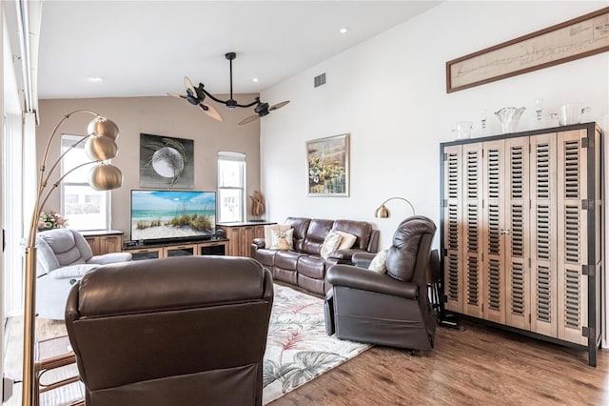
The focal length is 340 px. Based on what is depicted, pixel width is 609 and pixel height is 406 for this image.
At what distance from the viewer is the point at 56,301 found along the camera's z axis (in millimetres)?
3578

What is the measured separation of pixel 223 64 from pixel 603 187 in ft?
15.7

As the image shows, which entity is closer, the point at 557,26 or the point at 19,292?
the point at 557,26

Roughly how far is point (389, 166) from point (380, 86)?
1189 millimetres

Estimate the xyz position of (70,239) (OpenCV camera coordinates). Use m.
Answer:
(-2.85, 0.45, 4.12)

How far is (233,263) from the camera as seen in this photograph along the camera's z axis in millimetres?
1381

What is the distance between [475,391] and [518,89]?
295cm

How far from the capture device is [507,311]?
3.14 m

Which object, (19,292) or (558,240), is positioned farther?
(19,292)

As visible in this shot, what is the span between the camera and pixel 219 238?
636 centimetres

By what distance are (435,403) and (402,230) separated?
4.04 ft

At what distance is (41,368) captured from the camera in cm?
176

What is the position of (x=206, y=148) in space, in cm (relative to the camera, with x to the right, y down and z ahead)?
(-192, -106, 657)

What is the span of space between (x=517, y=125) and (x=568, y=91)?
51 centimetres

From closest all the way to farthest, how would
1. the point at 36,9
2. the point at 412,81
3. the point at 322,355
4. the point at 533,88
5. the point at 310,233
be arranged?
the point at 36,9, the point at 322,355, the point at 533,88, the point at 412,81, the point at 310,233

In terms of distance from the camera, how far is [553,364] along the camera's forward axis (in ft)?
8.86

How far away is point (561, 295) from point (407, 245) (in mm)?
1394

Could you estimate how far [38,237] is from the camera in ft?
12.3

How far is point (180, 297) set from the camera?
1.25 m

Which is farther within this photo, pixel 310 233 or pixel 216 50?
pixel 310 233

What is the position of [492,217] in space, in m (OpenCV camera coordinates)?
(1.83, 0.14, 3.28)

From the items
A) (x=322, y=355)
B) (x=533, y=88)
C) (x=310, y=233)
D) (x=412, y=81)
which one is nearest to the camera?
(x=322, y=355)

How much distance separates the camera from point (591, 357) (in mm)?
2645
